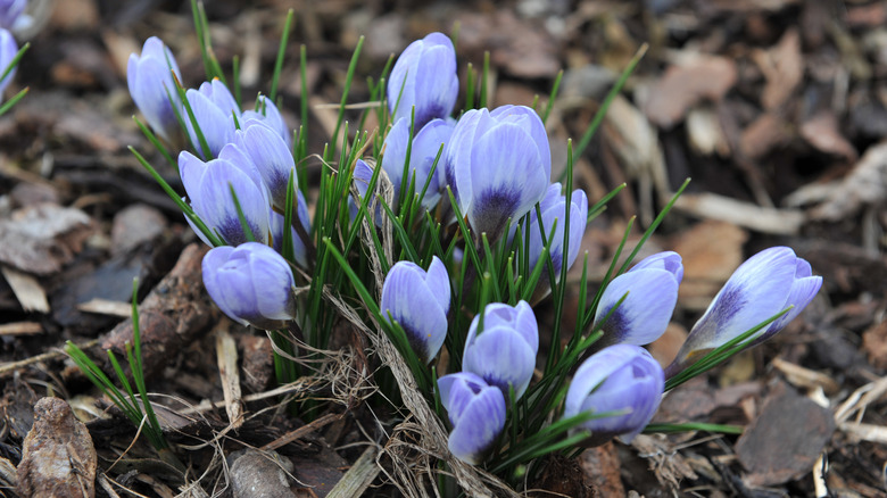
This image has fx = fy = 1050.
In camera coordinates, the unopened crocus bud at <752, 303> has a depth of 22.3 centimetres.
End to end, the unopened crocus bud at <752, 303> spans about 3.8 centimetres.
